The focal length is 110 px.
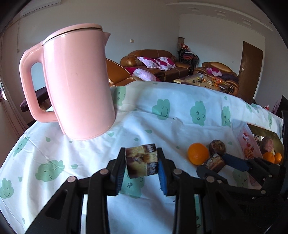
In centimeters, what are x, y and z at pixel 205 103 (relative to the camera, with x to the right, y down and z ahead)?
(16.7, -4.9, 24.5)

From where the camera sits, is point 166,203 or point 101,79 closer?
point 166,203

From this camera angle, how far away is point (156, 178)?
145 mm

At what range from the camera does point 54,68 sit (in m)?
0.12

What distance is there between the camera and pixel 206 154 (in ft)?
0.49

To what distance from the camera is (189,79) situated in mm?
1644

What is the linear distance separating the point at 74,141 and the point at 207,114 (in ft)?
1.05

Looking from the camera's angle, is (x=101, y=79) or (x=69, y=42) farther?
(x=101, y=79)

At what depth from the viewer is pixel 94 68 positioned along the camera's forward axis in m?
0.16

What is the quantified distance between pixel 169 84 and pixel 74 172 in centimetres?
29.8

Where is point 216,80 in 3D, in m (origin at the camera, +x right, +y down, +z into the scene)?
(1.471, -0.832, 1.654)

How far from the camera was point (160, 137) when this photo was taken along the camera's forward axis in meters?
0.20

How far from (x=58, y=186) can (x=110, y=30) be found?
2613 mm

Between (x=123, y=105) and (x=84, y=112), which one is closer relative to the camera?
(x=84, y=112)

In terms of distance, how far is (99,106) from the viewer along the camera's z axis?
0.20 metres

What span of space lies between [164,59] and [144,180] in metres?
3.06

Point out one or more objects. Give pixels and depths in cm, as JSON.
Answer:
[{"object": "tall pink kettle", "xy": [75, 84], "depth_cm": 14.6}]

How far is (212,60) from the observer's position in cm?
293.9
